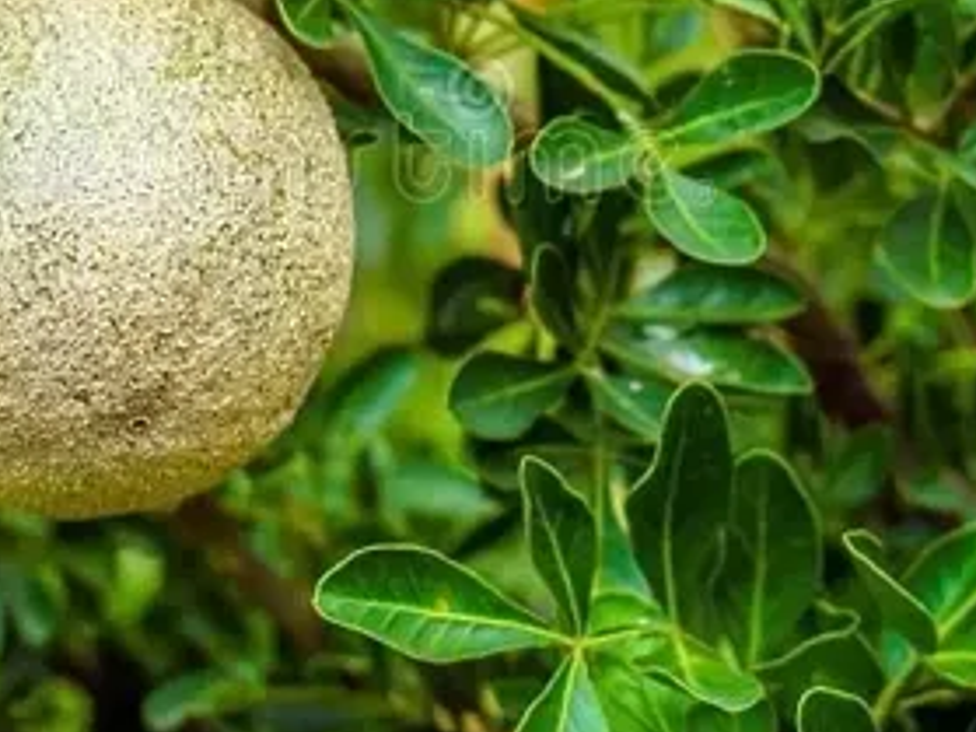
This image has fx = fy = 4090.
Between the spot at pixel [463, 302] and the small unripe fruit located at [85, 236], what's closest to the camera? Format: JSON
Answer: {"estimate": "small unripe fruit located at [85, 236]"}
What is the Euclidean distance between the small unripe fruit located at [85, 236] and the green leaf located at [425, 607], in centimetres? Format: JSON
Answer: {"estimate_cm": 7.0}
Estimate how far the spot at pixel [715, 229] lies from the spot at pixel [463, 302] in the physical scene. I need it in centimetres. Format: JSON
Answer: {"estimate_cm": 9.5}
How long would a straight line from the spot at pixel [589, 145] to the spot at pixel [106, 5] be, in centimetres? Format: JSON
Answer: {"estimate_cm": 7.6}
